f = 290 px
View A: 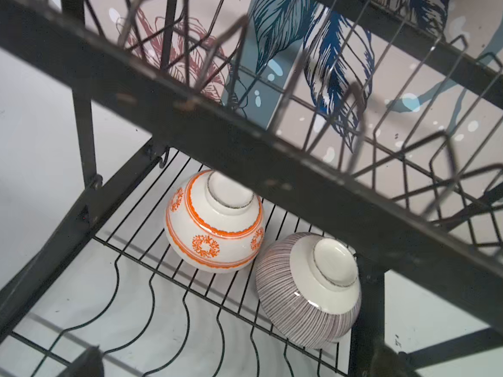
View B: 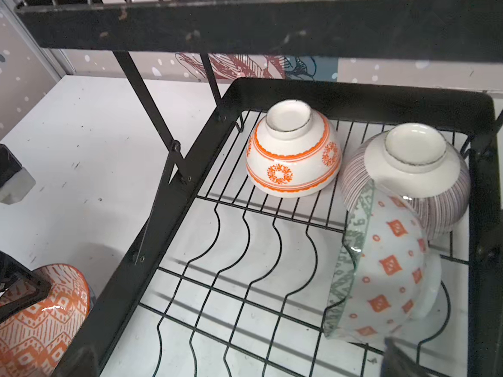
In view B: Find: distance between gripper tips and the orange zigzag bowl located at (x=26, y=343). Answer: 12.3in
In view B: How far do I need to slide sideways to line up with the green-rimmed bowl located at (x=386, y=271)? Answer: right by 3.4in
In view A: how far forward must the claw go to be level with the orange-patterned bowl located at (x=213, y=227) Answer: 6.6in
